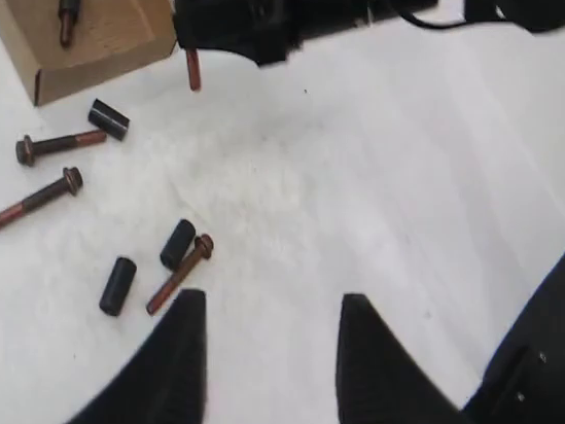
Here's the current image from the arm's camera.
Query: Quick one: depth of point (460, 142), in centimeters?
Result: 62 cm, roughly.
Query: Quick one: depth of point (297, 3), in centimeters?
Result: 27 cm, roughly.
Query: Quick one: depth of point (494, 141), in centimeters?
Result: 64 cm, roughly.
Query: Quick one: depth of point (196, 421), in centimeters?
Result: 11 cm, roughly.
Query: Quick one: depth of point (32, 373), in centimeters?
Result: 33 cm, roughly.
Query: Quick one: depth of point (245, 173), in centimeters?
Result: 46 cm, roughly.
